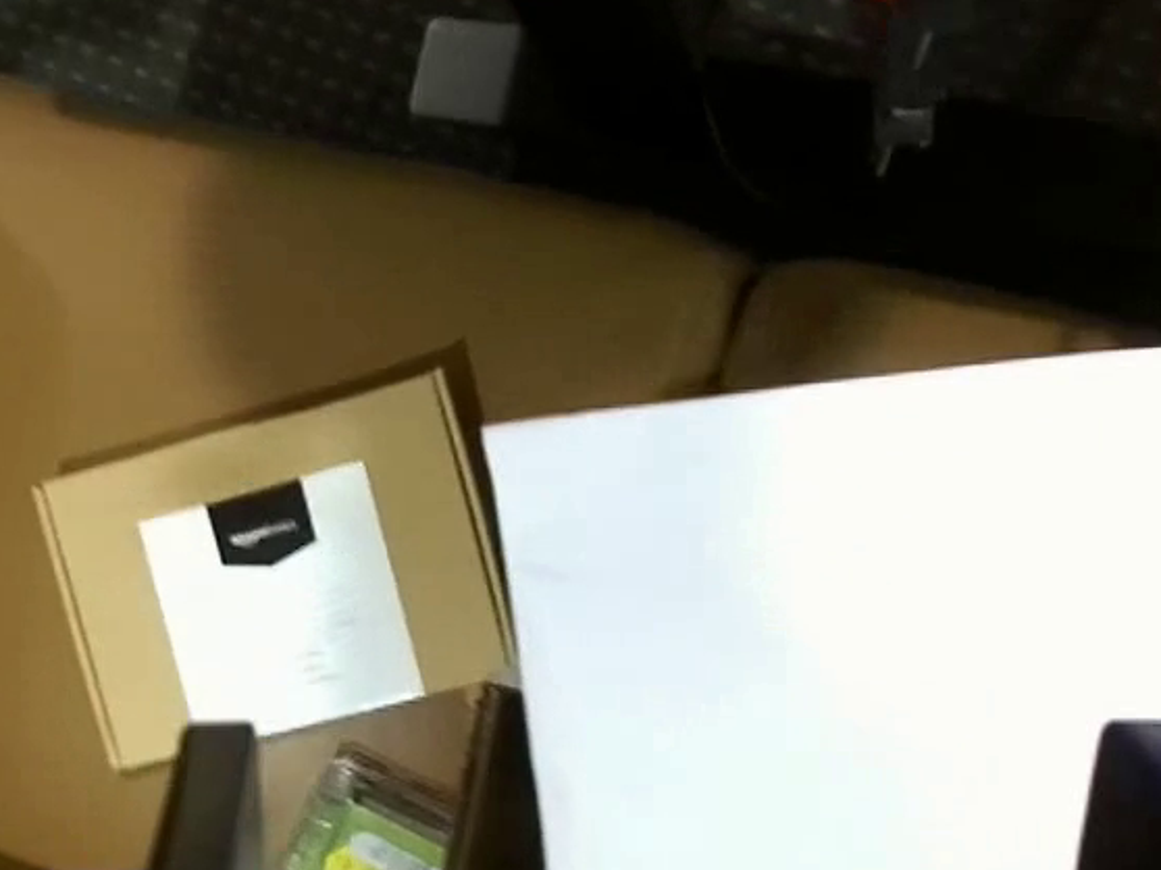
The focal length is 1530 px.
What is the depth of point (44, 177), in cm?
87.5
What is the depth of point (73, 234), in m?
0.869
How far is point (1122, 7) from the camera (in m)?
1.111
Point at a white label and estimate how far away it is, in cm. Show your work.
Pixel: (290, 637)
Opposite edges: (170, 637), (395, 577)
Span in the image = sqrt((395 - 170)**2 + (637 - 577)**2) = 233 px
Actual span ~ 13.1 cm
Depth = focal length * actual span / span in the image = 1530 * 13.1 / 233 = 86.0 cm
